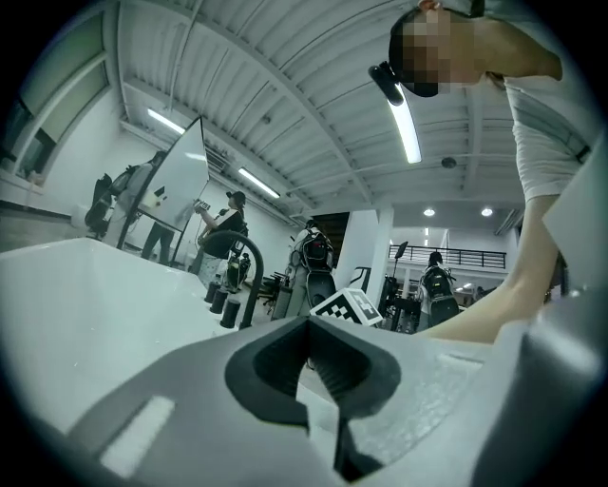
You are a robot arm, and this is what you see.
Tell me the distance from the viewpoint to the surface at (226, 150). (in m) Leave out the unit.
2.681

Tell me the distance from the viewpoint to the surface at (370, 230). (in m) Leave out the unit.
3.017

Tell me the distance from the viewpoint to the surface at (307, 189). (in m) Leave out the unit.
3.502

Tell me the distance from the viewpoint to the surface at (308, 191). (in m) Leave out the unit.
3.558

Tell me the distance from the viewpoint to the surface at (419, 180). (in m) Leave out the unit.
2.013

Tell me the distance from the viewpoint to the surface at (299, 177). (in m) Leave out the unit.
3.126

